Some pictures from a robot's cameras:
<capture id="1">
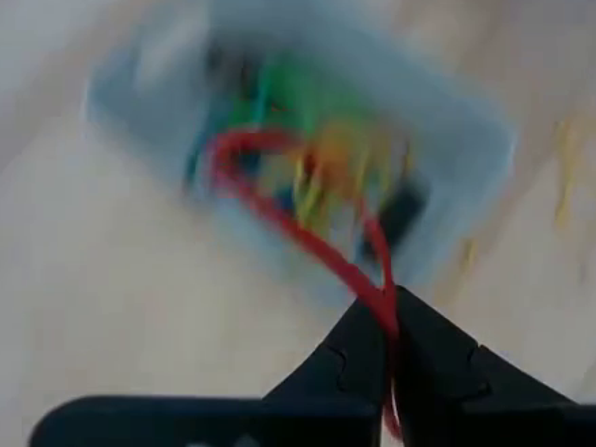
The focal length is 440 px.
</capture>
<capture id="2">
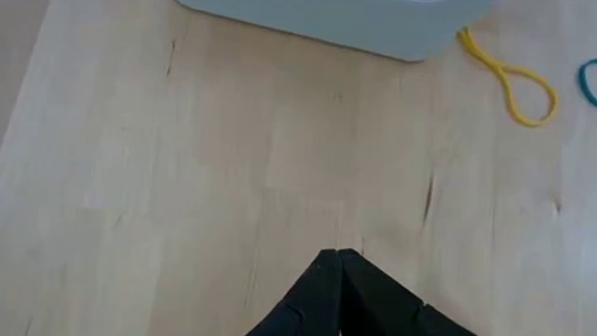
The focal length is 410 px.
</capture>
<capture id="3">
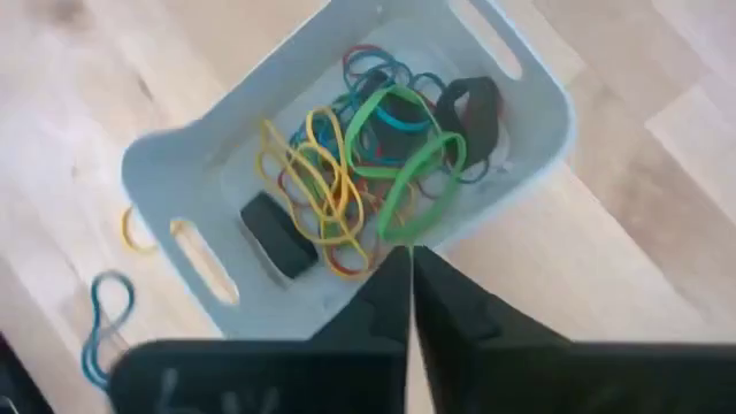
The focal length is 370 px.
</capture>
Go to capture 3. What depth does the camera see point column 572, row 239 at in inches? about 9.1 in
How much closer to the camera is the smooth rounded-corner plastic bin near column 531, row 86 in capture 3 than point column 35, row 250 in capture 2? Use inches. 1.0 in
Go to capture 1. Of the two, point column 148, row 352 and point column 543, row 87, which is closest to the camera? point column 148, row 352
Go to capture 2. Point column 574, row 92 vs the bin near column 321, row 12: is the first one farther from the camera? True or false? true
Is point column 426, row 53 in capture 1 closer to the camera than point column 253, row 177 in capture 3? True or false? false
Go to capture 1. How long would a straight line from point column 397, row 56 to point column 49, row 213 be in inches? about 9.3 in
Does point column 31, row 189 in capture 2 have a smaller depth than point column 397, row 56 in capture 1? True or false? true
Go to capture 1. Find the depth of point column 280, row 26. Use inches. about 11.9 in
